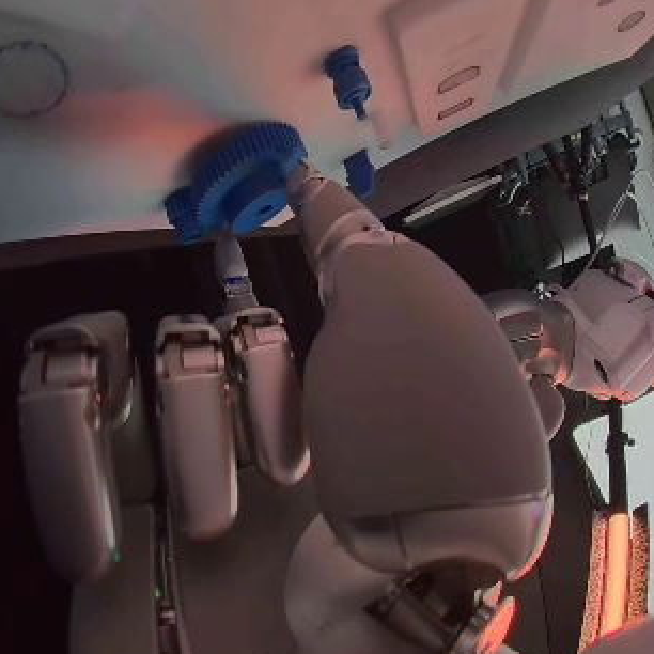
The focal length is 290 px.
Tell me the distance from the viewpoint to the gear at (236, 180). (Unit: centimetres) Reply in plain English. -> It's roughly 11.5 centimeters from the lens.
Quick one: depth of the spot at pixel (129, 105)? (Unit: centimetres) Reply in plain English. -> About 6.5 centimeters from the camera.
i need the depth for the spot at pixel (150, 137)
(Unit: centimetres) Reply in plain English. -> Roughly 8.4 centimeters from the viewpoint.
